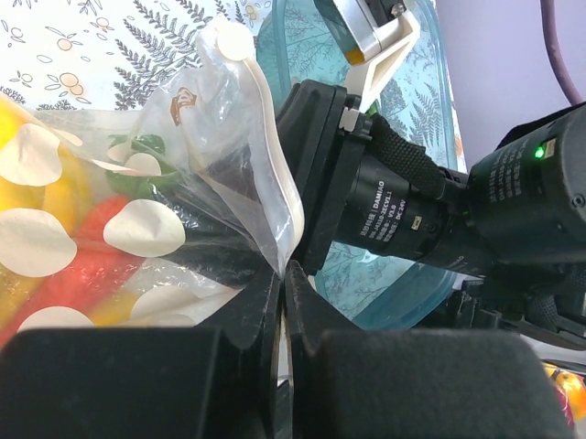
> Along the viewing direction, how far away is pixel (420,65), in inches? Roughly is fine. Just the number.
21
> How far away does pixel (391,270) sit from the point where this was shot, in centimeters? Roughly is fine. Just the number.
49
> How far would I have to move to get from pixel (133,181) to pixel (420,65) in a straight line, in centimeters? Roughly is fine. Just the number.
48
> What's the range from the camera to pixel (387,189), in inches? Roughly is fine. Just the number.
7
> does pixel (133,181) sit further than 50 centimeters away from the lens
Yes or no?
no
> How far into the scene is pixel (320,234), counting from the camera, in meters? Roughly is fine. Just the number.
0.16
